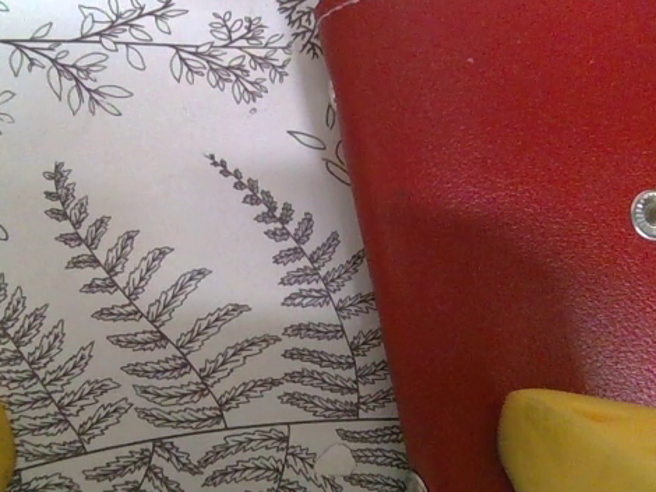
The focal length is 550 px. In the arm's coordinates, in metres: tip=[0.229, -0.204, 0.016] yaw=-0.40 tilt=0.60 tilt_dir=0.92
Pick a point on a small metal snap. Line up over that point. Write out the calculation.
Small metal snap: pixel (653, 214)
Spot straight below the gripper: (266, 403)
Offset right in the image ≈ 0.066 m
Offset up in the image ≈ 0.032 m
Image right, in the arm's axes = (cos(yaw), sin(yaw)) = (cos(-0.40), sin(-0.40)) = (0.921, -0.389)
Image up, in the arm's axes = (-sin(yaw), cos(yaw)) = (0.389, 0.921)
Move = offset right * image right + offset up * image up = 0.066 * (0.921, -0.389) + 0.032 * (0.389, 0.921) = (0.073, 0.004) m
New position = tip + move = (0.229, -0.204) + (0.073, 0.004) = (0.302, -0.200) m
Distance to move = sqrt(0.073^2 + 0.004^2) = 0.073 m
Lined up to begin with (within 0.02 m)? 0.073 >= 0.02, so no
